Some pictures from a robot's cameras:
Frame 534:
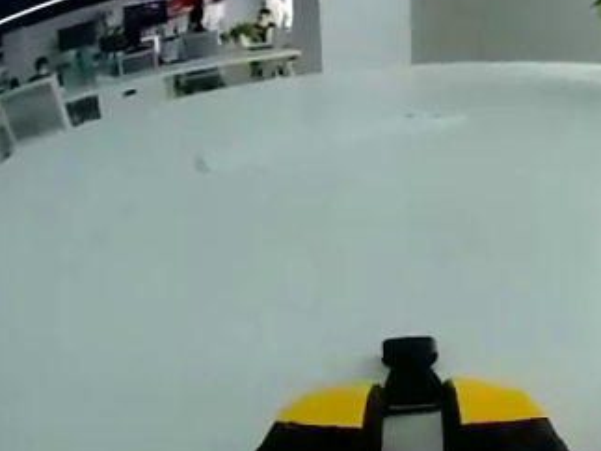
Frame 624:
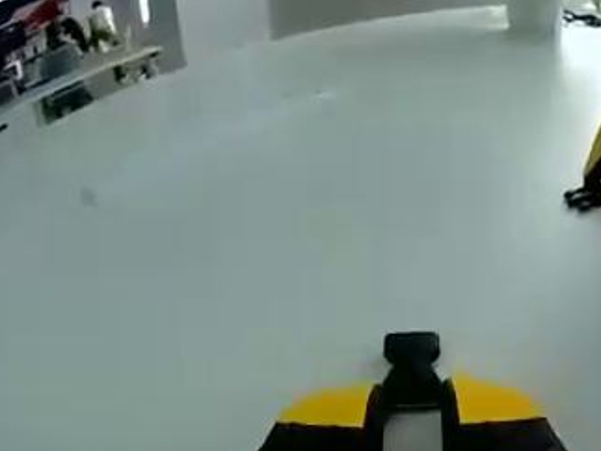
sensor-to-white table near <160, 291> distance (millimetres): 199
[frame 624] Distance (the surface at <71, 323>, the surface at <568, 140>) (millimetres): 362
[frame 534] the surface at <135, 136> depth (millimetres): 560
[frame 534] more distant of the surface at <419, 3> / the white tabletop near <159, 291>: surface at <419, 3>
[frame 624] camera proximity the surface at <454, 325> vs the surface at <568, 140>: surface at <454, 325>
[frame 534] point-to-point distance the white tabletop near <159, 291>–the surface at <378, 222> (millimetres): 136
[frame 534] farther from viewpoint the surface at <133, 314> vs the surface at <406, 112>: surface at <406, 112>
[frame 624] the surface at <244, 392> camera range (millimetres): 140
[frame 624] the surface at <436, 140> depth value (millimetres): 284
